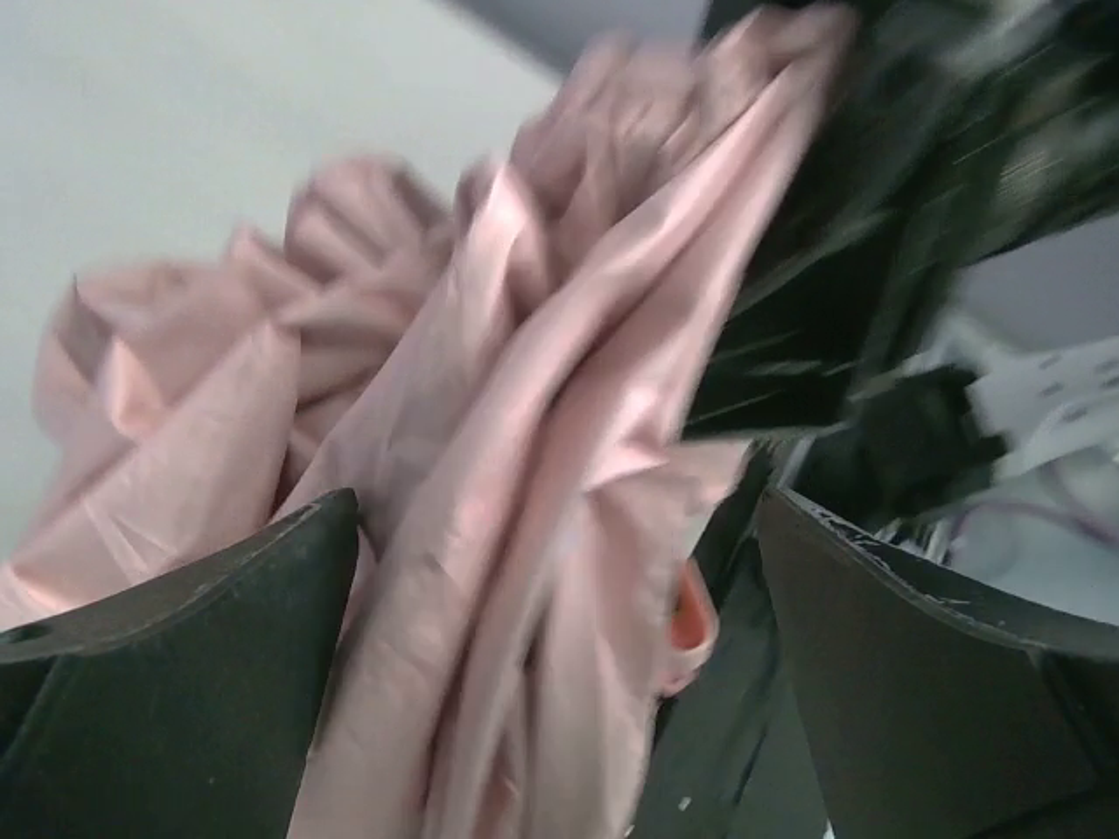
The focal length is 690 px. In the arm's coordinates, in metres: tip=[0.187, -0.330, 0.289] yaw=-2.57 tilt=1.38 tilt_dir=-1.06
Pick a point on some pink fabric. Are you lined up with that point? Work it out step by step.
Pink fabric: at (483, 366)
Spot straight below the gripper: (549, 493)
Error right in the image ≈ -0.020 m
Error up in the image ≈ 0.009 m
Image right, in the arm's axes = (cos(yaw), sin(yaw)) = (cos(-2.57), sin(-2.57)) = (-0.841, -0.541)
Image up, in the arm's axes = (-sin(yaw), cos(yaw)) = (0.541, -0.841)
Move = error right × image right + error up × image up = -0.020 × (-0.841, -0.541) + 0.009 × (0.541, -0.841) = (0.022, 0.003) m
New position = tip + move = (0.187, -0.330) + (0.022, 0.003) = (0.209, -0.327) m
Length of the move = √(0.022² + 0.003²) = 0.022 m
Lined up (within 0.02 m)? 0.022 ≥ 0.02, so no
